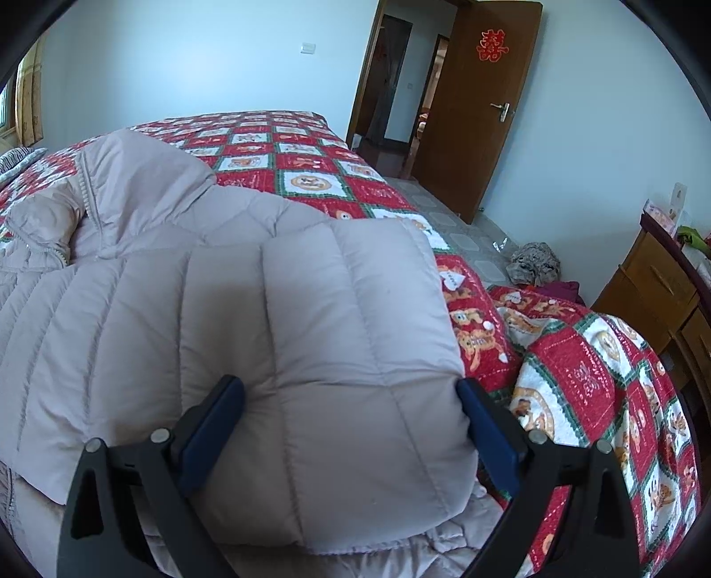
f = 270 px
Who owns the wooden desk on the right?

Can't tell from the photo

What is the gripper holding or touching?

A pale grey, puffy quilted jacket

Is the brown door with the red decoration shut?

No, the door is standing open.

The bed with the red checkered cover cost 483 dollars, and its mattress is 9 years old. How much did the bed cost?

483 dollars

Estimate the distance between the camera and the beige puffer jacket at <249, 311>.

120 millimeters

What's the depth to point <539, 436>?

61 millimeters

